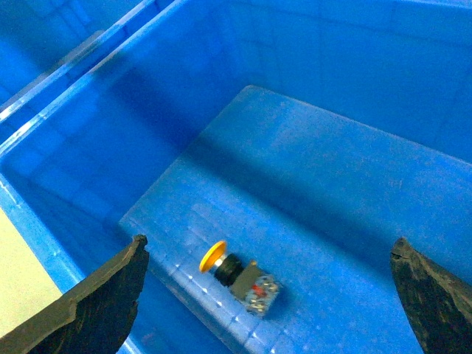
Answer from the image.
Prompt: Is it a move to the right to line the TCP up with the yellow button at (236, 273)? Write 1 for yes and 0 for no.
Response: 0

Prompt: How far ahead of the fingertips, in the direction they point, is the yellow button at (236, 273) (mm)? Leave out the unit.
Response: 130

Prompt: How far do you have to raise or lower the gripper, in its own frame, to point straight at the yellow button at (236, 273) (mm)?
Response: 153 down

